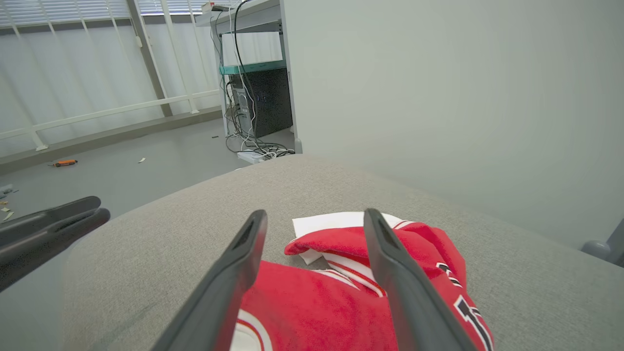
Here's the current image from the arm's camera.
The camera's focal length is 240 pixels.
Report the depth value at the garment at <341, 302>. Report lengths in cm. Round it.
about 15 centimeters
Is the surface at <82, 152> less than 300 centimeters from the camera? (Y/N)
Y
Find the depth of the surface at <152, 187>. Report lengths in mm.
about 1345 millimeters
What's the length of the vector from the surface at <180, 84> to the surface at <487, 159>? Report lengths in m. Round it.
about 2.54 meters
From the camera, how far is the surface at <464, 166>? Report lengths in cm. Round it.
about 58 centimeters
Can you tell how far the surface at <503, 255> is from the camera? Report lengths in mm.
about 259 millimeters
